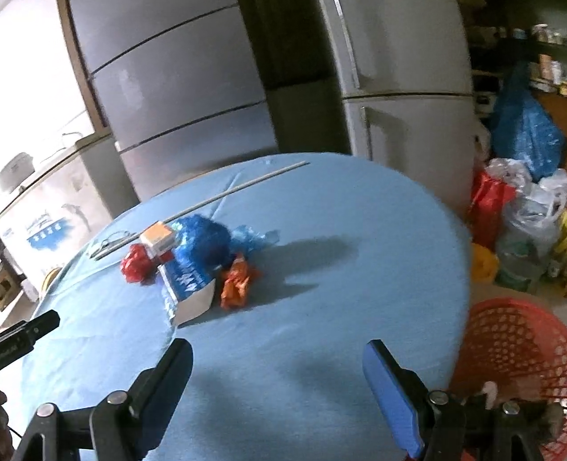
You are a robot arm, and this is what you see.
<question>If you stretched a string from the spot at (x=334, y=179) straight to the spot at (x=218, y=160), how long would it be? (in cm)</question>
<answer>I get 47.8 cm.</answer>
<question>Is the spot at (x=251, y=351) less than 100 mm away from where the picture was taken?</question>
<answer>No</answer>
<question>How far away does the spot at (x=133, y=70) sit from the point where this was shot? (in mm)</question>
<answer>681 mm or so.</answer>
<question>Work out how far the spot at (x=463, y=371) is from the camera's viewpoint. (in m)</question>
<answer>Depth: 0.294 m.</answer>
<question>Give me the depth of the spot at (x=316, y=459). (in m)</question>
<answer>Depth: 0.147 m.</answer>
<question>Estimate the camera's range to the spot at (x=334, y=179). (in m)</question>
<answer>I'd estimate 0.548 m.</answer>
